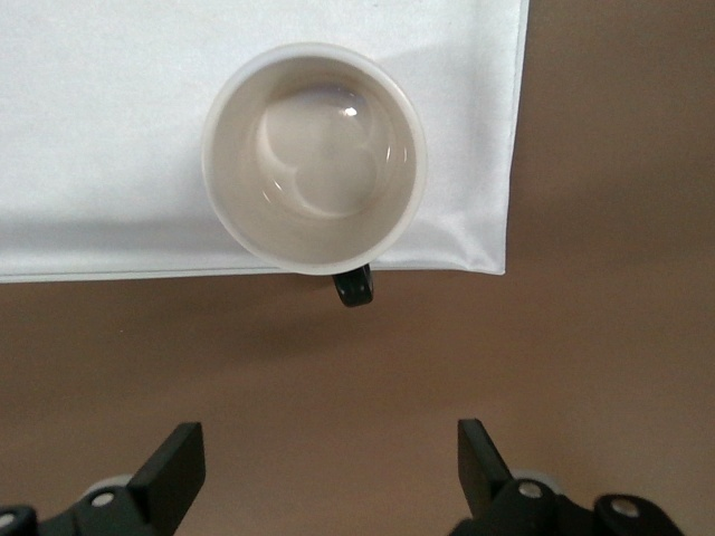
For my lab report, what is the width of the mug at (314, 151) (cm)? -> Roughly 10.3 cm.
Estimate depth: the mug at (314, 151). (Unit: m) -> Roughly 0.255 m.
